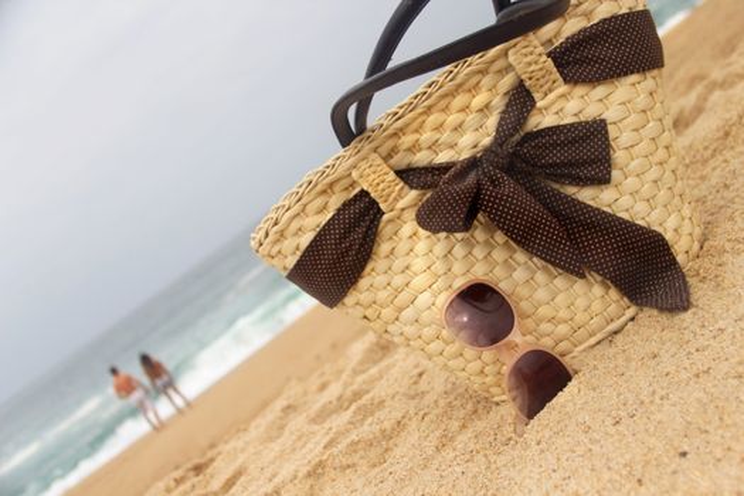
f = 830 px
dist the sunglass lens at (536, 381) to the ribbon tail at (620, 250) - 0.140 m
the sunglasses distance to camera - 0.741 m
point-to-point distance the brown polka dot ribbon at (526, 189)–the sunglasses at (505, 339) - 0.134 m
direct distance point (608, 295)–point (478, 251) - 0.126 m
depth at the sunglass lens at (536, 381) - 0.752 m
